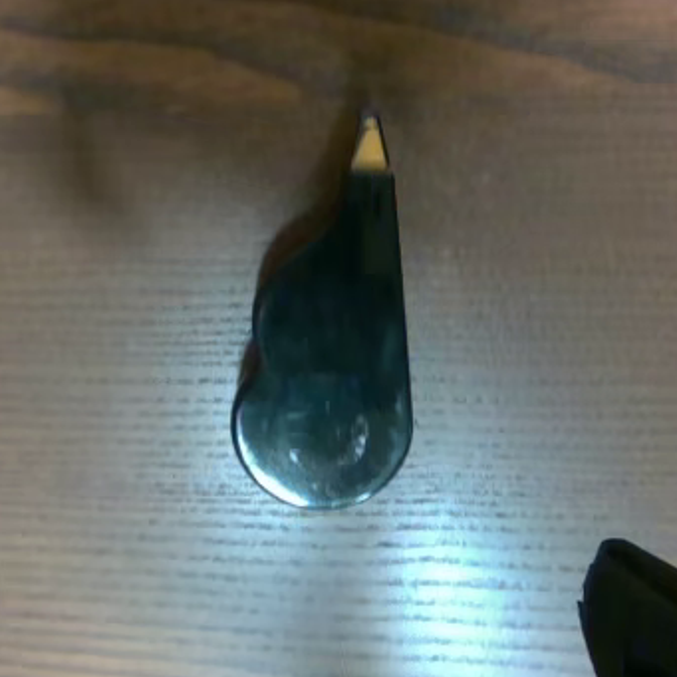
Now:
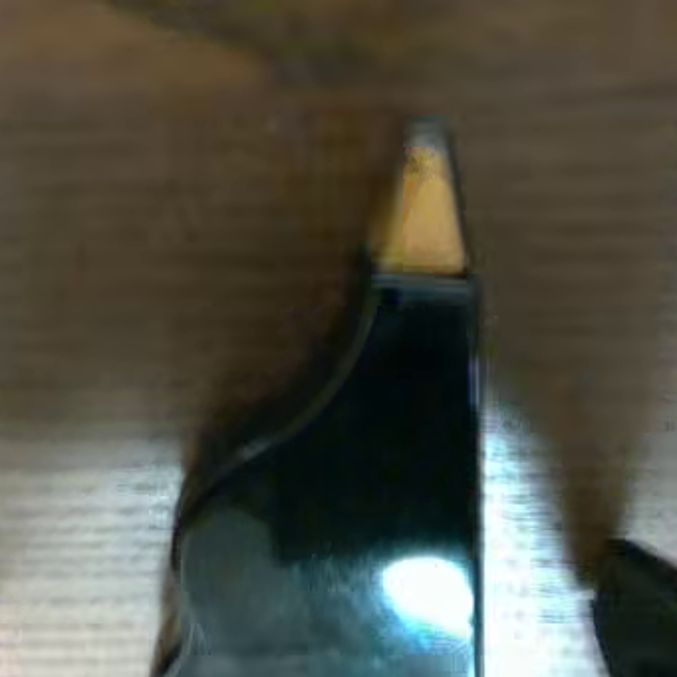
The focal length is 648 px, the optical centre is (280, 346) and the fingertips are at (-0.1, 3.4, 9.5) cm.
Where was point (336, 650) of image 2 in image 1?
[332, 371]
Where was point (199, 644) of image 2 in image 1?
[264, 363]
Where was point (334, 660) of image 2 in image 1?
[331, 377]
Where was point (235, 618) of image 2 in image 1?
[282, 348]
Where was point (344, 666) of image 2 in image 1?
[336, 377]
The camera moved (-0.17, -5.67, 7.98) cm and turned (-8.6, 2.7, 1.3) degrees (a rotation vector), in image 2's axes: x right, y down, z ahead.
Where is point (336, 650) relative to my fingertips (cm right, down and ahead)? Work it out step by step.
Match in image 1: (332, 371)
Lens distortion: small
Without the rotation = (332, 371) rotated by (8.6, -2.7, -1.3) degrees = (301, 273)
Shift in y = 273 − 650 = -377 px
Pixels from centre = 273 − 346 = -73 px
Depth = (focal length × move down − pixels from centre × move ahead) ÷ shift = (648 × (-5.67) − (-73) × 7.98) ÷ (-377) = (-3674.16 − (-582.54)) ÷ (-377) = -3091.62 ÷ (-377) = 8.2 cm
Right of the camera = (x − centre x) × depth ÷ focal length = (336 − 280) × 8.2 ÷ 648 = 0.7 cm
Down from the camera = (y − centre y) × depth ÷ focal length = (650 − 346) × 8.2 ÷ 648 = 3.8 cm
From the fingertips = (right, down, depth) − fingertips = (0.7, 3.8, 8.2) − (-0.1, 3.4, 9.5) = (0.8, 0.4, -1.3) cm
Is that point where the fingertips would close? yes
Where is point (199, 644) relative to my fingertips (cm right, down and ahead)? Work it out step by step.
Match in image 1: (264, 363)
Lens distortion: small
Without the rotation = (264, 363) rotated by (8.6, -2.7, -1.3) degrees = (232, 266)
Shift in y = 266 − 644 = -378 px
Pixels from centre = 266 − 346 = -80 px
Depth = (focal length × move down − pixels from centre × move ahead) ÷ shift = (648 × (-5.67) − (-80) × 7.98) ÷ (-378) = (-3674.16 − (-638.4)) ÷ (-378) = -3035.76 ÷ (-378) = 8.0 cm
Right of the camera = (x − centre x) × depth ÷ focal length = (199 − 280) × 8.0 ÷ 648 = -1.0 cm
Down from the camera = (y − centre y) × depth ÷ focal length = (644 − 346) × 8.0 ÷ 648 = 3.7 cm
From the fingertips = (right, down, depth) − fingertips = (-1.0, 3.7, 8.0) − (-0.1, 3.4, 9.5) = (-0.9, 0.3, -1.5) cm
Is that point where the fingertips would close? yes
